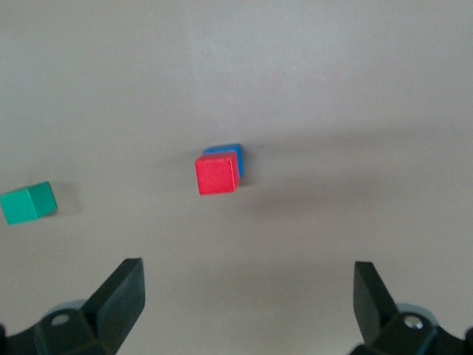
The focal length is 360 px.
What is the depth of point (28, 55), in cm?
55.7
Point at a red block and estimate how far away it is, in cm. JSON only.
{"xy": [216, 169], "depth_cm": 47.4}
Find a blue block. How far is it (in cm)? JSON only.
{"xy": [227, 148], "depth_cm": 53.1}
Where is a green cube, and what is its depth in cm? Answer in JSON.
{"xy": [28, 203], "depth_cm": 54.2}
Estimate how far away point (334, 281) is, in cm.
59.8
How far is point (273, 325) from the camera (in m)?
0.61
